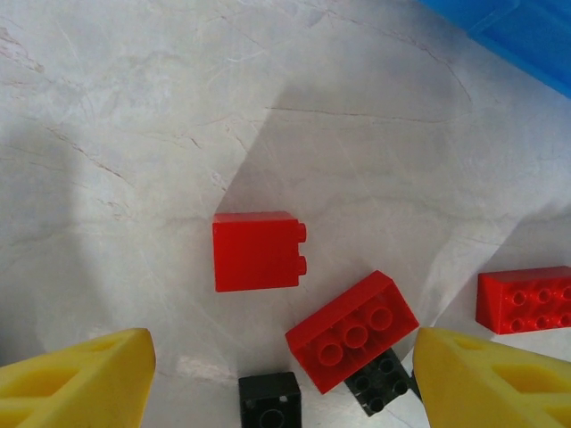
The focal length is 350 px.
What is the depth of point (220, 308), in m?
0.190
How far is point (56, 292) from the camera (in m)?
0.175
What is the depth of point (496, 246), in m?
0.213
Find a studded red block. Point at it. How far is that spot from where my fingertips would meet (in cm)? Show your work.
Where the fingertips would meet: at (283, 347), depth: about 9.3 cm
Studded red block: at (530, 299), depth: about 19.9 cm
Forward = object depth - fingertip depth = 19.9 - 9.3 = 10.6 cm
Right of the fingertips: about 14.3 cm
Down from the fingertips: about 1.3 cm
Total distance = sqrt(forward^2 + right^2 + down^2) = sqrt(10.6^2 + 14.3^2 + 1.3^2) = 17.8 cm
